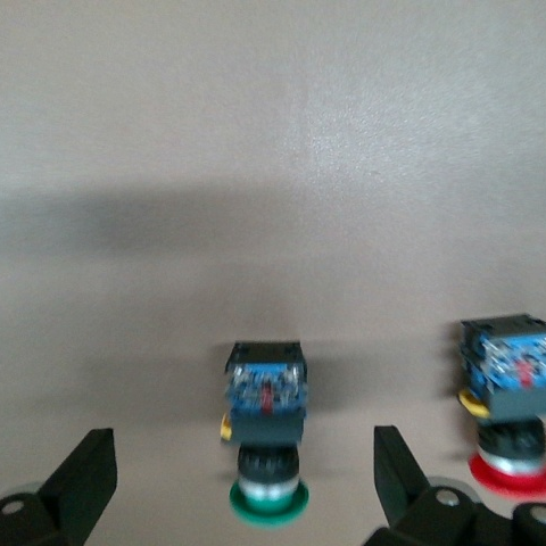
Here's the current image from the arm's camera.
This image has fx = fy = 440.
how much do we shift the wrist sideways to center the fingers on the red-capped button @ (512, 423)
right 11.7 centimeters
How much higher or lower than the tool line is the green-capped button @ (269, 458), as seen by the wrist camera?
down 2.7 centimeters
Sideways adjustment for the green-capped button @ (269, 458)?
right 0.9 centimeters
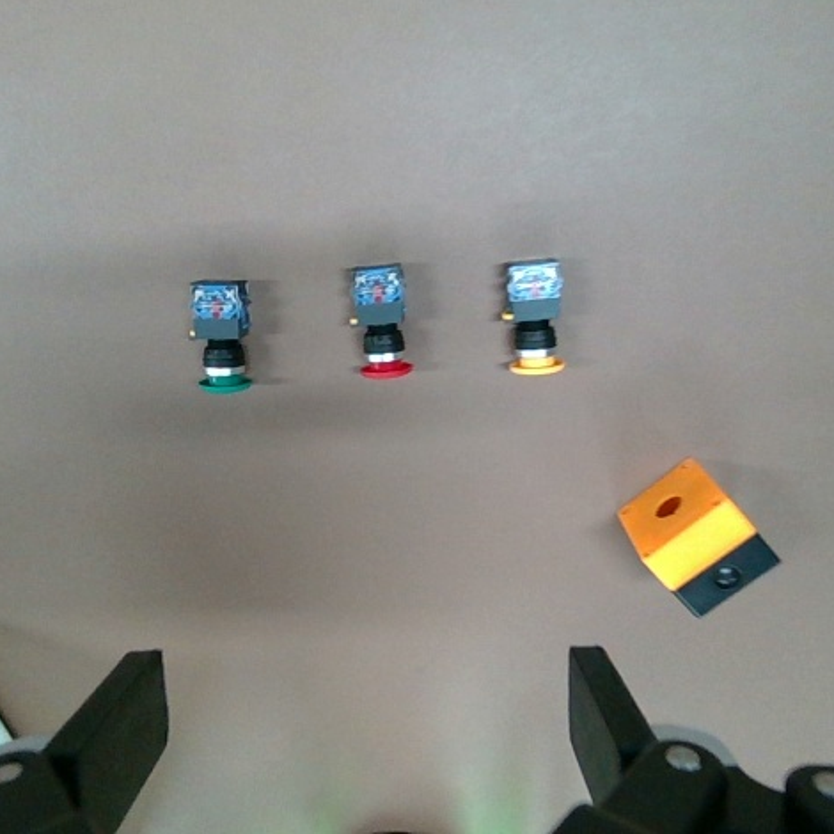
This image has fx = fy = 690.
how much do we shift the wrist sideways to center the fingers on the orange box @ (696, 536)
right 20.6 centimeters
